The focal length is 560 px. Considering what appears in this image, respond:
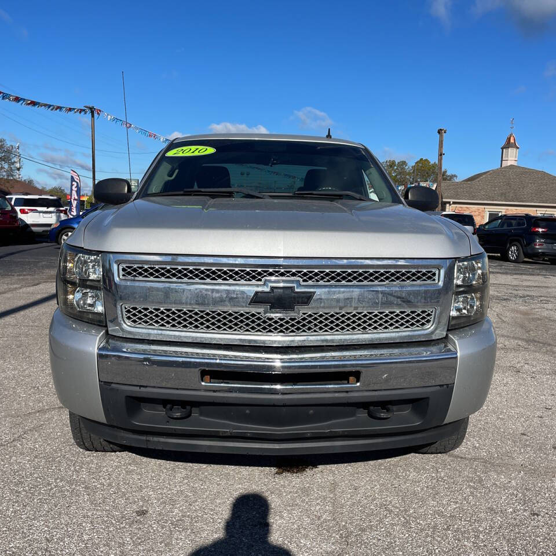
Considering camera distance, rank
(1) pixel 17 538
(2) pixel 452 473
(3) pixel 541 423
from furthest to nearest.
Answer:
(3) pixel 541 423, (2) pixel 452 473, (1) pixel 17 538

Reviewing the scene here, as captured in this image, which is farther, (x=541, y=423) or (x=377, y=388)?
(x=541, y=423)

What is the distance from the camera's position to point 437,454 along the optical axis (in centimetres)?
317

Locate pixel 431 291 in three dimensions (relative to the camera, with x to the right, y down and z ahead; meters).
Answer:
(0.69, 0.06, 2.51)

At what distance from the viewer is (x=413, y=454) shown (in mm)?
3158

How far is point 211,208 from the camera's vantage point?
2836 millimetres

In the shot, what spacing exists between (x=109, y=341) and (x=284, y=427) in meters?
0.84

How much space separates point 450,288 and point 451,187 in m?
45.0

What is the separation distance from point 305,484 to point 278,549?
555 millimetres

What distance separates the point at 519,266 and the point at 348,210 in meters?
15.2

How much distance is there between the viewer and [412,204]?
151 inches

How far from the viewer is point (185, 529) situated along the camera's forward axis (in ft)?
7.90

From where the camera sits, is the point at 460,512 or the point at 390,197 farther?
the point at 390,197

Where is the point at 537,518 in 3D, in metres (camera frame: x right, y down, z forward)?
(1.18, 1.09, 2.54)

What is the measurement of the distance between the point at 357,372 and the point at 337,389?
0.11m

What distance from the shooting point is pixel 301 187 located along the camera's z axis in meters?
3.79

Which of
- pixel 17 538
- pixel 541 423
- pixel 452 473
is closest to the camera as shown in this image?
pixel 17 538

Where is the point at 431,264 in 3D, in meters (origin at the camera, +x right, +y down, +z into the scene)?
(0.69, -0.06, 2.50)

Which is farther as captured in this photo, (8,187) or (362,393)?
(8,187)

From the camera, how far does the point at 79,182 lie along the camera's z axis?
2717 centimetres

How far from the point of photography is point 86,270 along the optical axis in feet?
8.21

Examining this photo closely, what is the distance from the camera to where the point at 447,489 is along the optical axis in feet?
9.13

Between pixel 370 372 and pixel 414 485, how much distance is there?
84 cm
